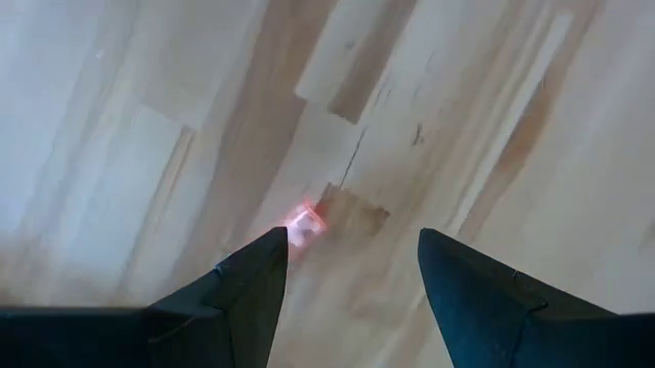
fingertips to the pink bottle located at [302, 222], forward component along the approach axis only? 0.109 meters
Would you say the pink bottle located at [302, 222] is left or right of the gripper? left
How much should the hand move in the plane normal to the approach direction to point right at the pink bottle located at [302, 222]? left by 0.029 meters, down by 0.045 meters
